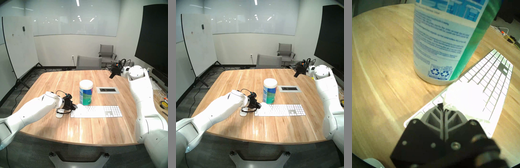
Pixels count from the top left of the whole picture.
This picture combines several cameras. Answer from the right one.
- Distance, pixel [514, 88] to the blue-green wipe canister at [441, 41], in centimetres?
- 26.9 cm
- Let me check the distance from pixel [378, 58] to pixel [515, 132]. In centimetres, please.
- 33.4 cm
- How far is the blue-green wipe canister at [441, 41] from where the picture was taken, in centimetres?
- 8.7 cm
